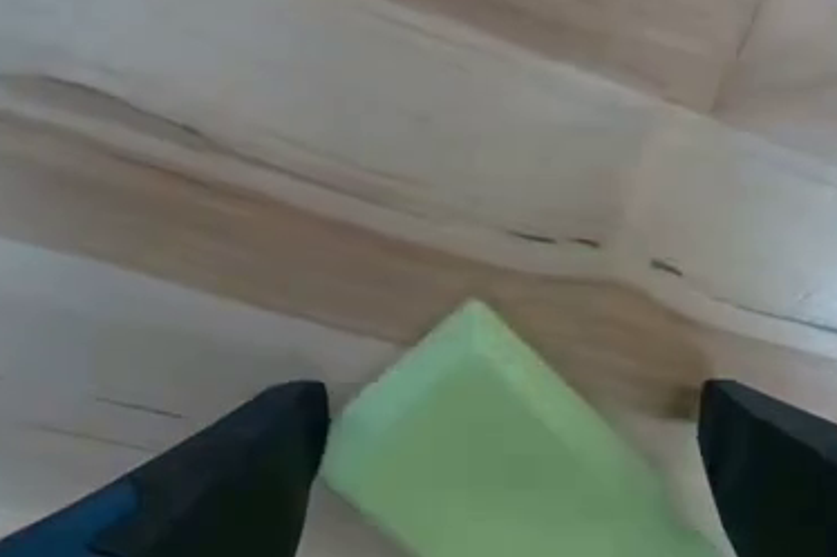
> How should the jaws travel relative to themselves to get to the light-green rectangular wooden block at column 542, row 491, in centimetres? Round it.
0 right; 1 down; 0 back
